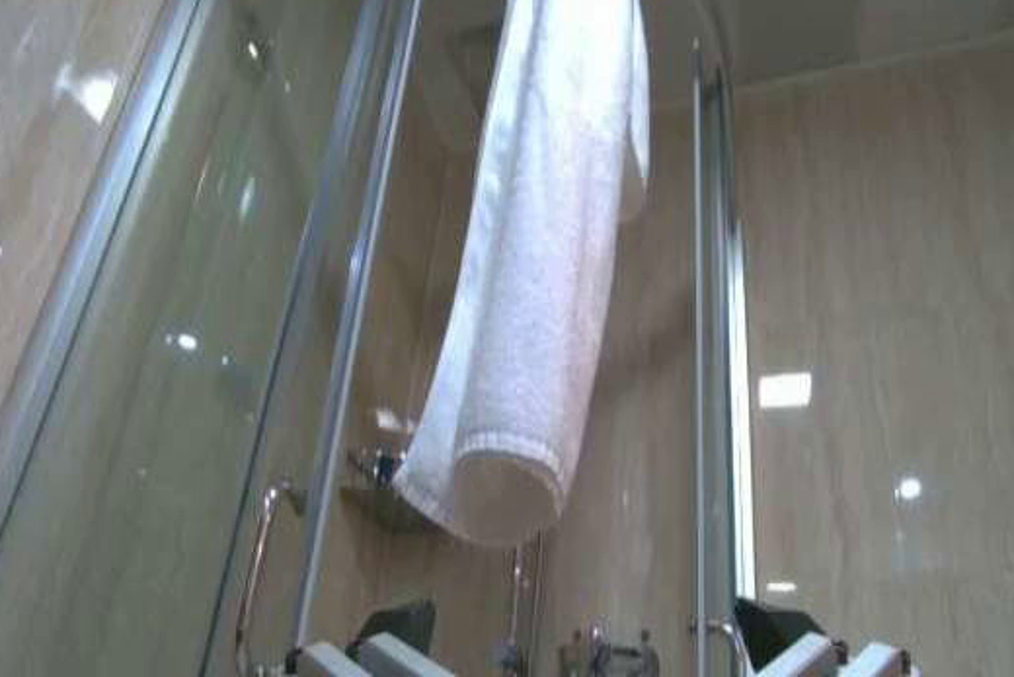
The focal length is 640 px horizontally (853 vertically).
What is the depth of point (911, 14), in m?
1.595
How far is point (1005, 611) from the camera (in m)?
1.135
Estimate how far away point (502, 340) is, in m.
0.571
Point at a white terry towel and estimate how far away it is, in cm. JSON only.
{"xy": [490, 465], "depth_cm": 56.8}
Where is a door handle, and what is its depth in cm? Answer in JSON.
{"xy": [256, 674], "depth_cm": 58.4}
